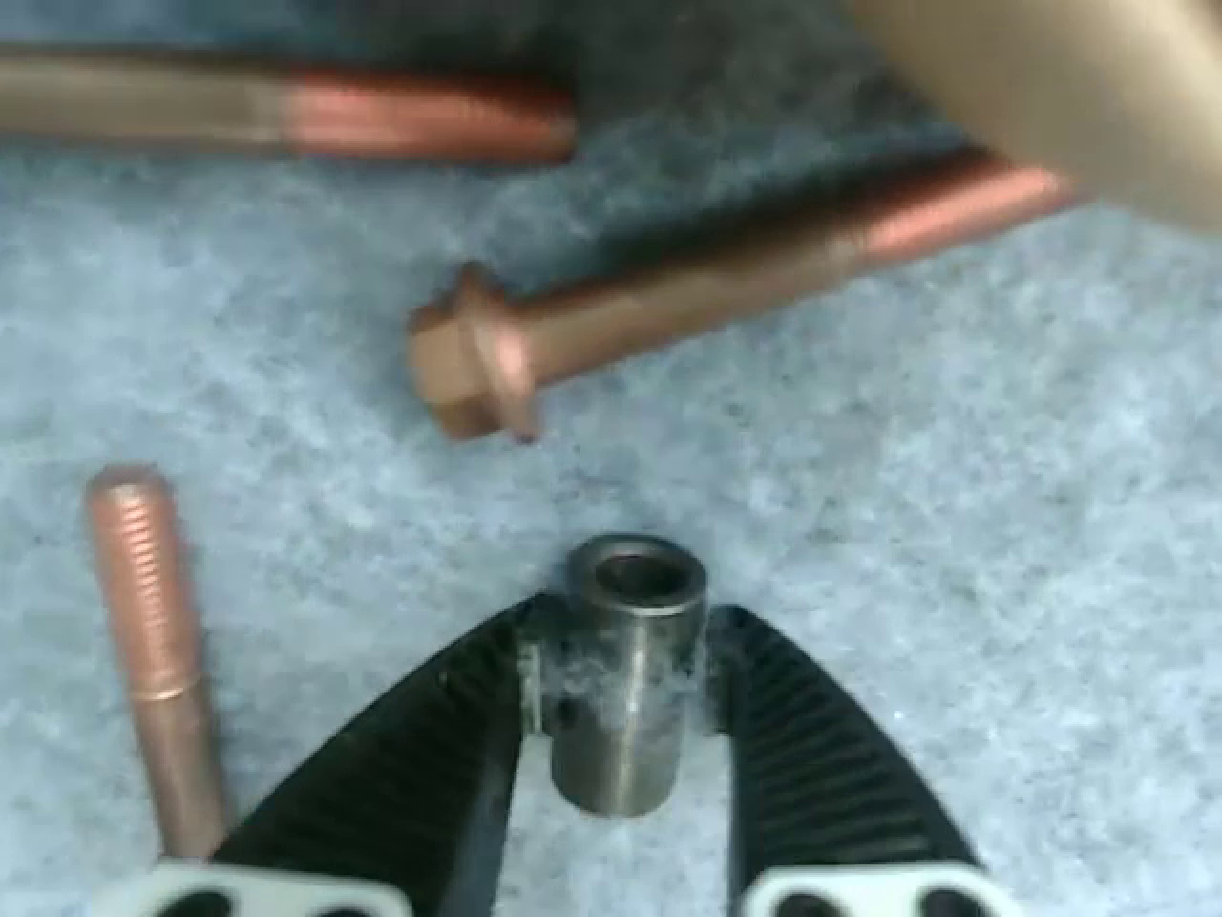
If I'm looking through this camera, how far away is the held sleeve? 103 millimetres
open gripper how much for the held sleeve? 24 millimetres
I'm curious how long the held sleeve is. 37 millimetres
